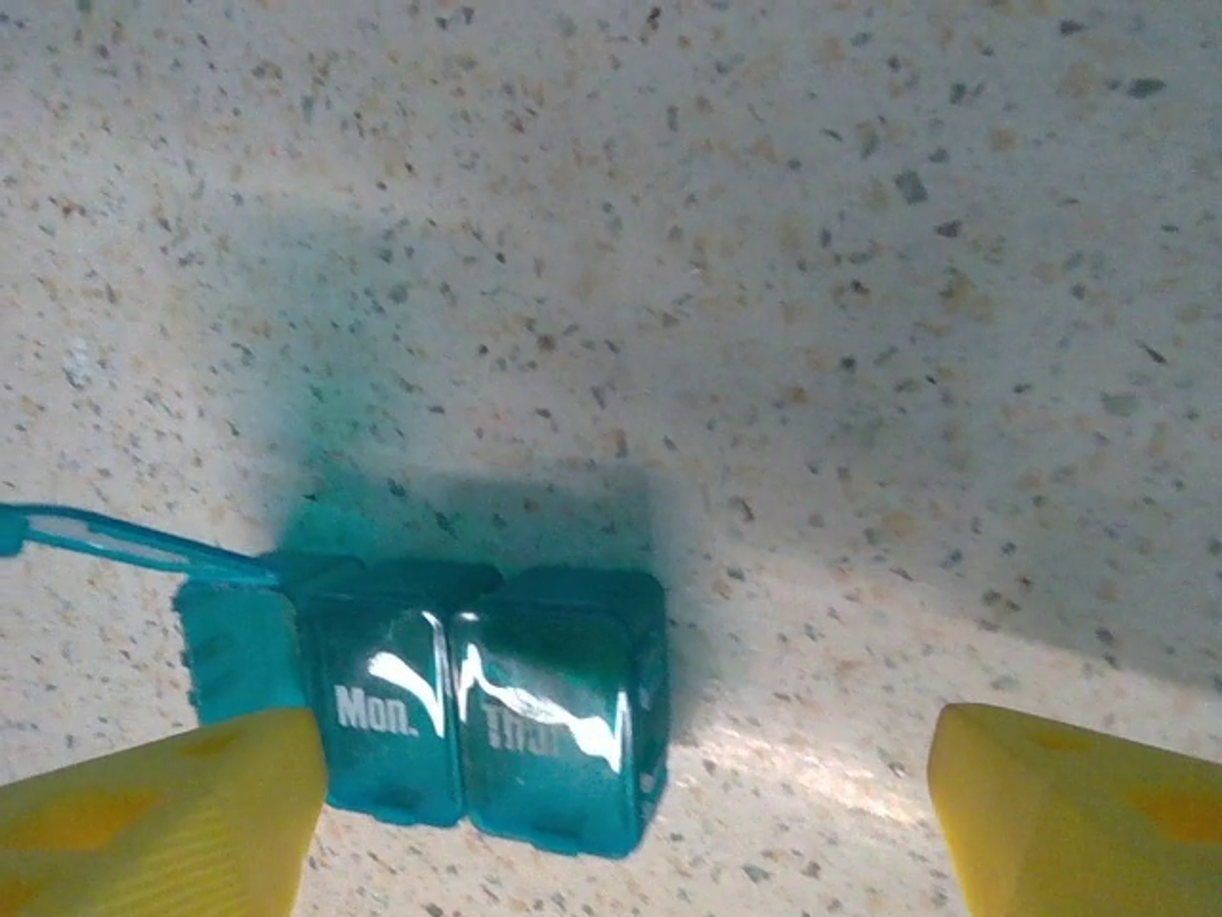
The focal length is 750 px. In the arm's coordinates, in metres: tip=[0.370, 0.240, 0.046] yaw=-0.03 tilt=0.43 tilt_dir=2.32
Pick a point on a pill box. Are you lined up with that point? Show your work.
Pill box: at (482, 709)
Spot straight below the gripper: (663, 681)
Offset right in the picture: about -0.026 m
Offset up in the picture: about -0.006 m
Picture right, in the arm's axes = (cos(yaw), sin(yaw)) = (cos(-0.03), sin(-0.03)) = (1.000, -0.030)
Picture up, in the arm's axes = (-sin(yaw), cos(yaw)) = (0.030, 1.000)
Move = offset right * picture right + offset up * picture up = -0.026 * (1.000, -0.030) + (-0.006) * (0.030, 1.000) = (-0.026, -0.005) m
New position = tip + move = (0.370, 0.240) + (-0.026, -0.005) = (0.344, 0.235) m
Length of the move = sqrt((-0.026)^2 + (-0.005)^2) = 0.026 m
Lined up (within 0.02 m)? 0.026 >= 0.02, so no
